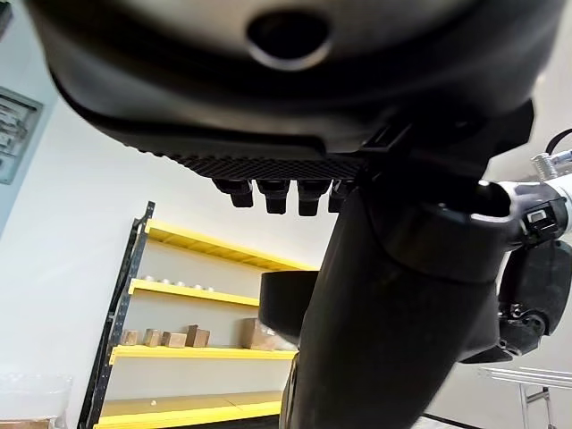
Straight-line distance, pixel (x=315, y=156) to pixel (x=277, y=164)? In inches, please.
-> 0.5in.
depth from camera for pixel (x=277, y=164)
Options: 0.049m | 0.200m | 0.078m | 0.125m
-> 0.078m
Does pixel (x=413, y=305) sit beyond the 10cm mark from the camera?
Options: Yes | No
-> No
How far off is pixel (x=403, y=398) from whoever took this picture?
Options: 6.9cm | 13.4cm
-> 6.9cm
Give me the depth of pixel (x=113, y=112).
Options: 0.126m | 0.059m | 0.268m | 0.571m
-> 0.059m
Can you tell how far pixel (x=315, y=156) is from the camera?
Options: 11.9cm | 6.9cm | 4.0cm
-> 6.9cm
